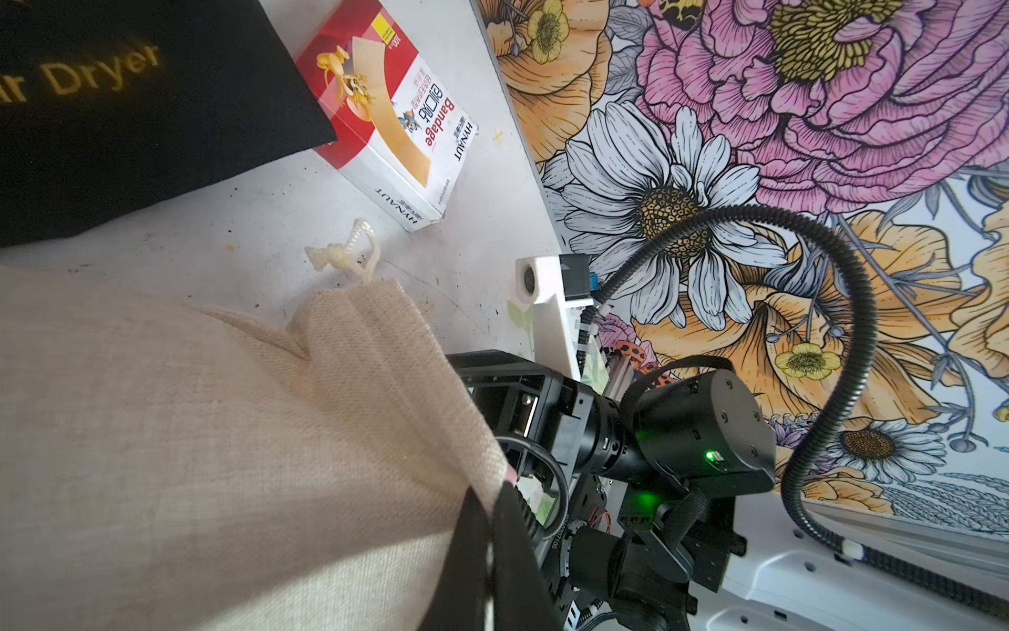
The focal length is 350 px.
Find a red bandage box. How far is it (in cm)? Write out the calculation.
Location: (404, 130)
Edges: (327, 160), (435, 76)
Size in the image = sqrt((435 - 327)^2 + (160 - 76)^2) = 137 px
Real size: about 11.5 cm
Depth = focal length * real size / size in the image = 350 * 11.5 / 137 = 29.4 cm
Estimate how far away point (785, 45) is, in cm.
36.0
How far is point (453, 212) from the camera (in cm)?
36.5
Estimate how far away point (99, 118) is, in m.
0.18
